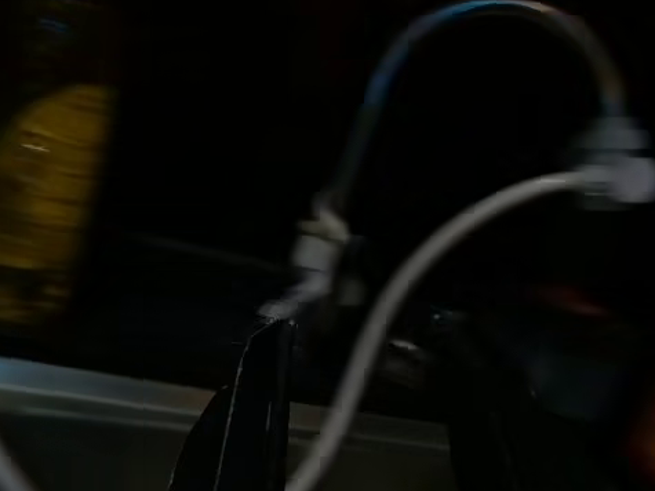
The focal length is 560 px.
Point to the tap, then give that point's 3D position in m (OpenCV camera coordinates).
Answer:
[334, 222], at (0.005, -0.017, 0.401)

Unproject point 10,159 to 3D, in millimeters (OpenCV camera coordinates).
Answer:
(-196, -53, 336)

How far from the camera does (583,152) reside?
1.166ft

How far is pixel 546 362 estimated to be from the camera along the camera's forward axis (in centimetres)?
47.5

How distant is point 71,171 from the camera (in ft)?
1.131

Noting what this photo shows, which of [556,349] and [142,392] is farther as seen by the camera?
[556,349]

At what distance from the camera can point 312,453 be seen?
385mm

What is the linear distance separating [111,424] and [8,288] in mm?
111

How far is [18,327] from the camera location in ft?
1.167

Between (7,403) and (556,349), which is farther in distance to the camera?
(556,349)

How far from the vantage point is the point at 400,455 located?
0.414 m

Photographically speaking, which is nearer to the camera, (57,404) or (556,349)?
(57,404)

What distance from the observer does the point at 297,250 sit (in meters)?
0.413

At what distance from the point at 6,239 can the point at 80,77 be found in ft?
0.376

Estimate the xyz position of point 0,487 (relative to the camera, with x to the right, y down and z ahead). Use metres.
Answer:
(-0.185, 0.137, 0.306)

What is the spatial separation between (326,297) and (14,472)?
0.706 feet

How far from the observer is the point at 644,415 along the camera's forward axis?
470mm

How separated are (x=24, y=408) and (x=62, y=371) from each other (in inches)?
1.18
